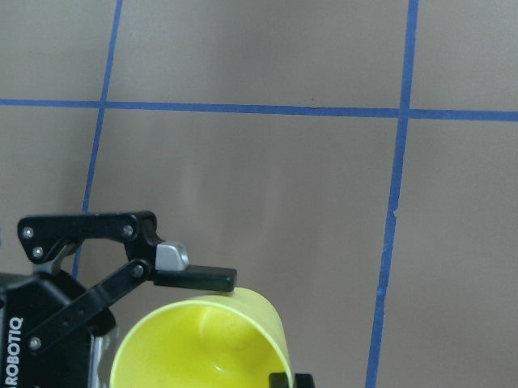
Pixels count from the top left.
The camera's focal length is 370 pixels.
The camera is 0.41 m above the work surface.
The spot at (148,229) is 0.23 m above the work surface.
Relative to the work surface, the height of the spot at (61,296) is 0.25 m.
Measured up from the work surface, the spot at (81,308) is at 0.25 m.
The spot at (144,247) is 0.23 m above the work surface.
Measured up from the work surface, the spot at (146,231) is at 0.23 m.
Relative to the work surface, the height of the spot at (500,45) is 0.00 m.
